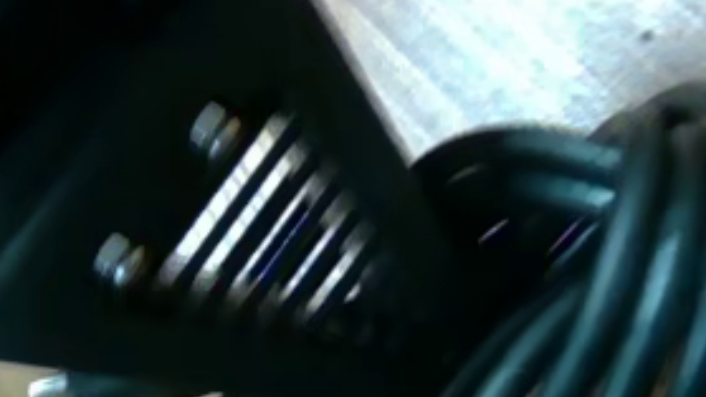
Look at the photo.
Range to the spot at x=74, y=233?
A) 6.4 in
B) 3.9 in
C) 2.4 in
B

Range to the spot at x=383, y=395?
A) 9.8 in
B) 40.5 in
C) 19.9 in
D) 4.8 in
D

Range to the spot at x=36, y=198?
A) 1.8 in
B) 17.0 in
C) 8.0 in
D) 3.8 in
D

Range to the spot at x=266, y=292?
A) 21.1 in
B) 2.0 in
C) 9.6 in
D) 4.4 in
D

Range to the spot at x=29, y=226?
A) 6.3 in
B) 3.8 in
B

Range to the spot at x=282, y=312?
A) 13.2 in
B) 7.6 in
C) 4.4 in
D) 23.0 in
C

